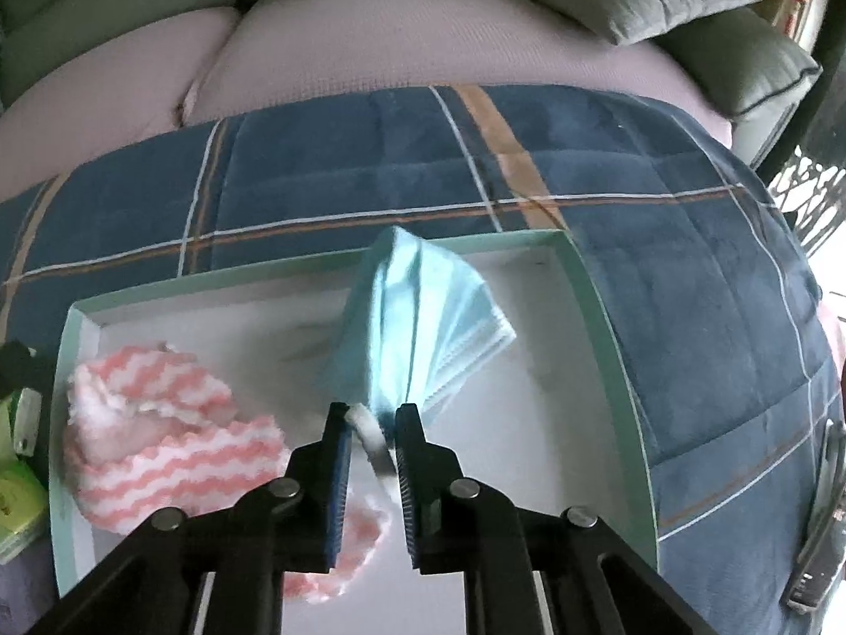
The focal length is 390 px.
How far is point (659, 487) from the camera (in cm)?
14.2
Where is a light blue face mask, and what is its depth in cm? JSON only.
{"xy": [422, 321], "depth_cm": 15.0}
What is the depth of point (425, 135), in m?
0.267
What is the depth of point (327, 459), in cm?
9.2
